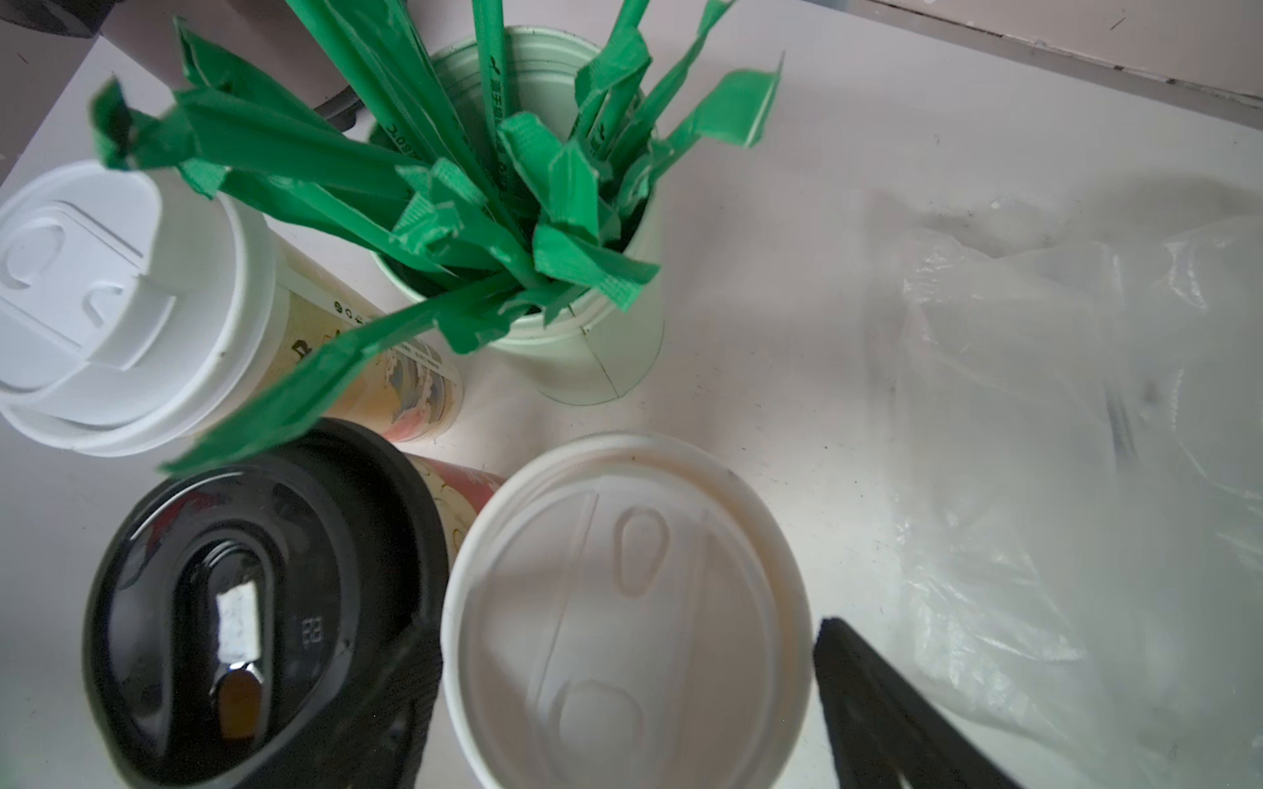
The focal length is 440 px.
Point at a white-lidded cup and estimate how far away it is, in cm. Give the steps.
Location: (629, 620)
Edge pixels: (443, 611), (808, 611)
Size in pixels = 808 - 443 = 365 px
Physical size ~ 8.1 cm
Depth = focal length * physical size / size in pixels = 440 * 8.1 / 365 = 9.8 cm
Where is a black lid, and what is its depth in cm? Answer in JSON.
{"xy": [270, 584], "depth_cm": 10.4}
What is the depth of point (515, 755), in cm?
9.3
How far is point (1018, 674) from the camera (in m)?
0.24
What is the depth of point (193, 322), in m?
0.12
